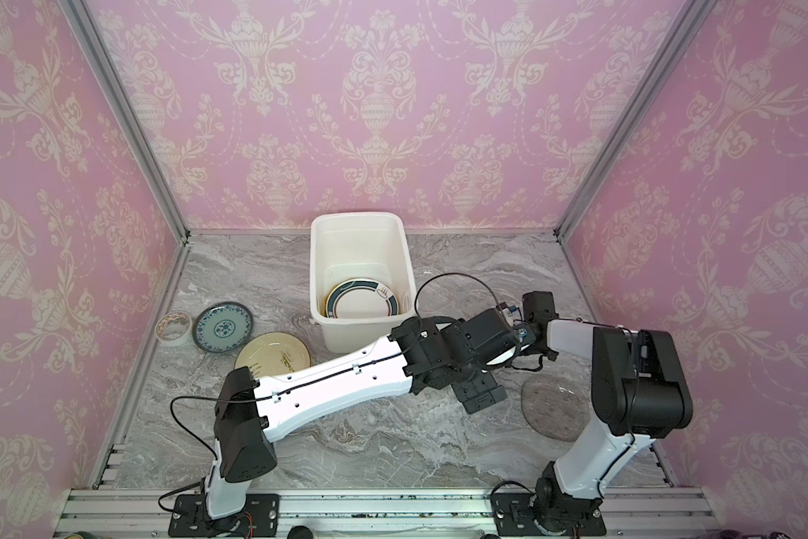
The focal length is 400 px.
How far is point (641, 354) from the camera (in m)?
0.554
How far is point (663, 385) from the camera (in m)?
0.504
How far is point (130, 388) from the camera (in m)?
0.971
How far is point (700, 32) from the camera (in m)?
0.791
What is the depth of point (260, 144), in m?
1.038
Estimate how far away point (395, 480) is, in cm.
79.8
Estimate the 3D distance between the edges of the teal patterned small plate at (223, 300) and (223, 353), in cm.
14.9
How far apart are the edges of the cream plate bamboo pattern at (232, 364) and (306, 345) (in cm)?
17.7
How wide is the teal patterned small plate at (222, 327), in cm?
15.5
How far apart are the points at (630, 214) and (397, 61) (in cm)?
68.5
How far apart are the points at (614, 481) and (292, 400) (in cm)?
74.1
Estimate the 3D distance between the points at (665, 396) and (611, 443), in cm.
9.7
